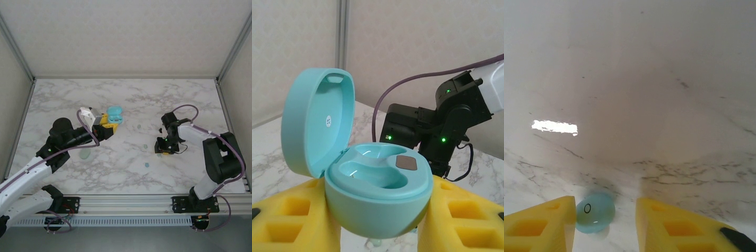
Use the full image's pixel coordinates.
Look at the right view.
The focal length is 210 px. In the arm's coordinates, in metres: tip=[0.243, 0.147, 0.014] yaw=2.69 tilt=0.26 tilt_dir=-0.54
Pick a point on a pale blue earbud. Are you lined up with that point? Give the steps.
Pale blue earbud: at (594, 212)
Spot straight below the gripper: (607, 200)
Offset right in the picture ~ -0.005 m
Offset up in the picture ~ -0.005 m
Picture right, in the arm's axes = (cos(yaw), sin(yaw)) = (cos(2.69), sin(2.69)) = (-0.900, 0.436)
Picture up, in the arm's axes = (-sin(yaw), cos(yaw)) = (-0.436, -0.900)
Move = offset right * picture right + offset up * picture up = -0.005 * (-0.900, 0.436) + (-0.005) * (-0.436, -0.900) = (0.007, 0.002) m
New position = tip + move = (0.243, 0.147) + (0.007, 0.002) = (0.250, 0.149) m
Length of the move = sqrt(0.007**2 + 0.002**2) = 0.007 m
Lined up (within 0.02 m)? 0.007 < 0.02, so yes
